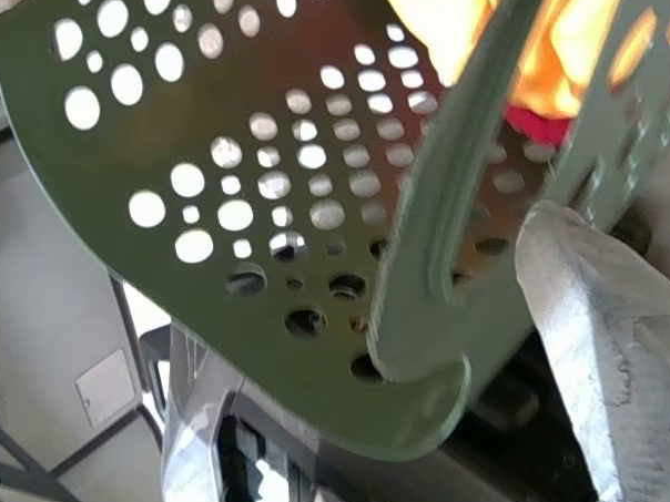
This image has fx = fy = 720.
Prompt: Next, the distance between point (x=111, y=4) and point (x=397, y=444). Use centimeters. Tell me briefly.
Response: ~26.2 cm

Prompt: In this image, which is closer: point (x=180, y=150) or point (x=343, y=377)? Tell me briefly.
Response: Point (x=343, y=377) is nearer.

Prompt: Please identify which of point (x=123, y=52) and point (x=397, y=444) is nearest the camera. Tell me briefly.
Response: Point (x=397, y=444) is nearer the lens.

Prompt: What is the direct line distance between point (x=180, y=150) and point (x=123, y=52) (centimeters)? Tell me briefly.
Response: My estimate is 6.2 cm.

